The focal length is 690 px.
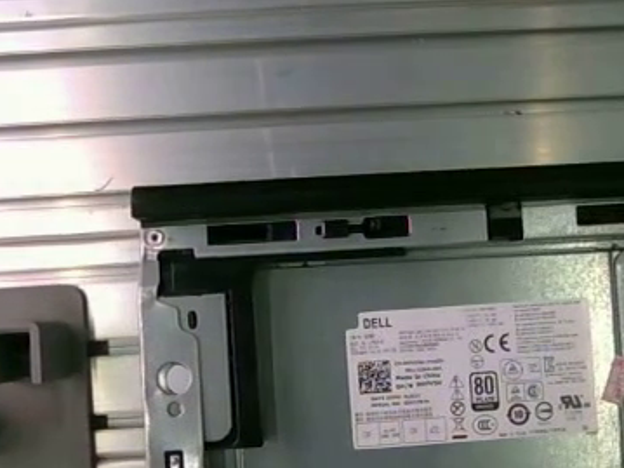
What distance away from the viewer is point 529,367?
0.21 m

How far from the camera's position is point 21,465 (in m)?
0.35

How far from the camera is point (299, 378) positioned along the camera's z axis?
0.21 meters

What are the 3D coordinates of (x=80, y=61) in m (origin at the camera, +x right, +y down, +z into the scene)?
(-0.128, -0.094, 0.387)

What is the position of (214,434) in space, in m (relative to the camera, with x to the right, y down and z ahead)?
(-0.029, 0.059, 0.197)

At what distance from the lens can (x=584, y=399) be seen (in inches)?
8.42

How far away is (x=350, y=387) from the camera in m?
0.21

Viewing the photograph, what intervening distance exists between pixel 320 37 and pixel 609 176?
22.0 cm

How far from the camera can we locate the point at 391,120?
388 mm

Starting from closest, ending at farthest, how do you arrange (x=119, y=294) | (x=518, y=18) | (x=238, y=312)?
(x=238, y=312) → (x=119, y=294) → (x=518, y=18)

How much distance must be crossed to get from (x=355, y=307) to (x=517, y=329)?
0.05 m

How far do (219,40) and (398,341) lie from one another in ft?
0.78

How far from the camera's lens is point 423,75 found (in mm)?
392

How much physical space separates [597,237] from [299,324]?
3.80 inches

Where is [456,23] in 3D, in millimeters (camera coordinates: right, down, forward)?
(80, -117, 396)

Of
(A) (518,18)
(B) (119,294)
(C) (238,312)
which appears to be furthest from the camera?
(A) (518,18)

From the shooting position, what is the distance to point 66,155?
38.0 cm

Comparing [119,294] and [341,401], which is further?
[119,294]

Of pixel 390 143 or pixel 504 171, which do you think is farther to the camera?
pixel 390 143

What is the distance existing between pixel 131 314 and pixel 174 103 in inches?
4.65

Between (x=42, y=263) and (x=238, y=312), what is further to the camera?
(x=42, y=263)

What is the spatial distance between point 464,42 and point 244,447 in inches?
11.01

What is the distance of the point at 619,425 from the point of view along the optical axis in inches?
8.39
